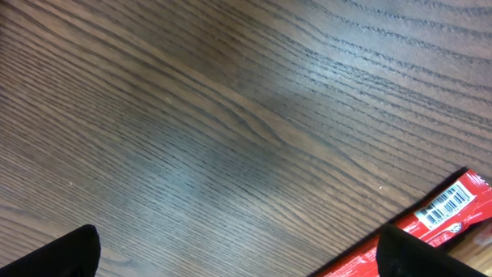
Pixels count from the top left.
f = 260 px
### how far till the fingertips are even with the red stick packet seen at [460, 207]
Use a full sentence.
The along-axis distance from the fingertips to the red stick packet seen at [460, 207] works out to 6.2 cm.

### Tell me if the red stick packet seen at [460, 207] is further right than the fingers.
yes

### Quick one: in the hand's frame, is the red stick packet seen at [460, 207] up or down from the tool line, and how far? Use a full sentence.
The gripper's vertical error to the red stick packet seen at [460, 207], expressed in its own frame, is 3.6 cm down.

